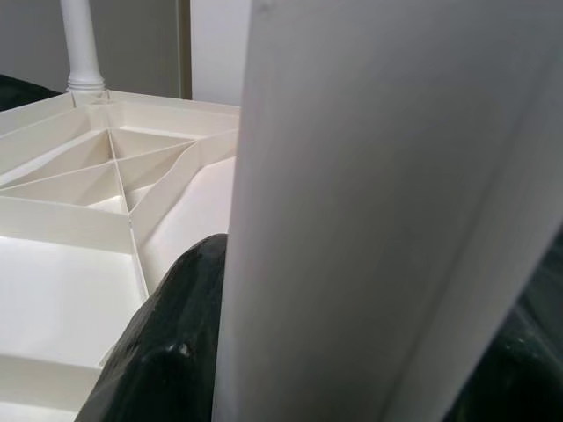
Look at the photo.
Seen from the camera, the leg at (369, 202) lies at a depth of 2.0 inches.
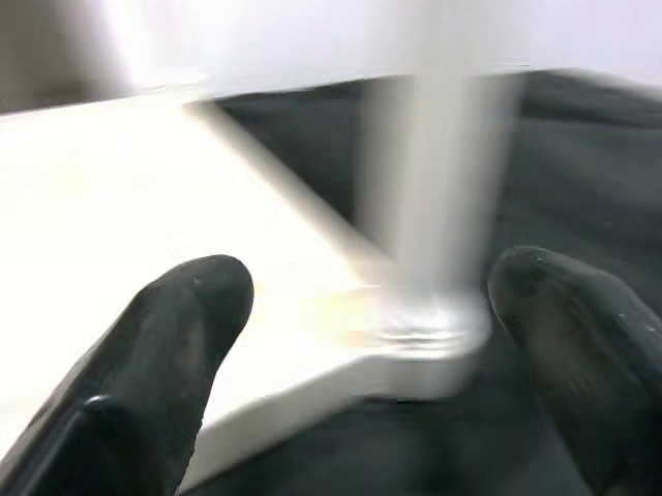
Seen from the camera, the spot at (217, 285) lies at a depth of 3.3 inches.
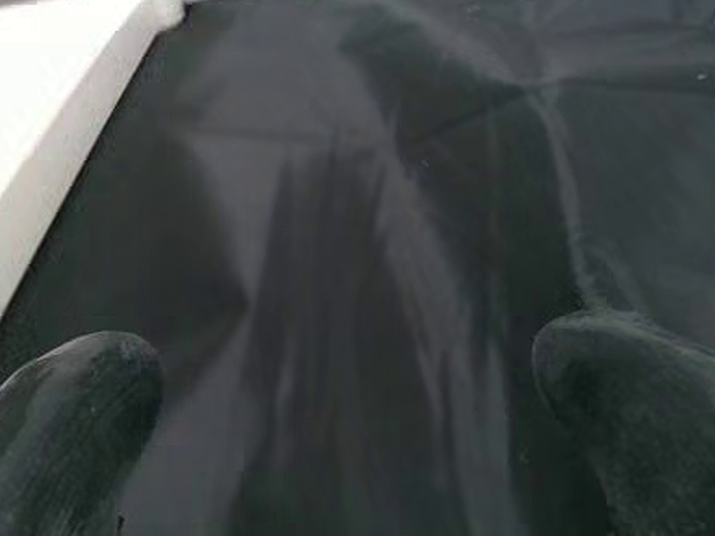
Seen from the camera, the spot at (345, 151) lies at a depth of 12.2 inches.
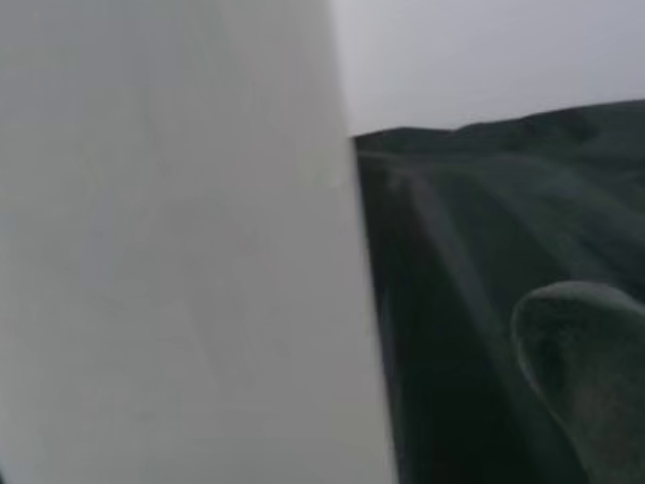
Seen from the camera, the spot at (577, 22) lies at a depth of 18.0 inches.
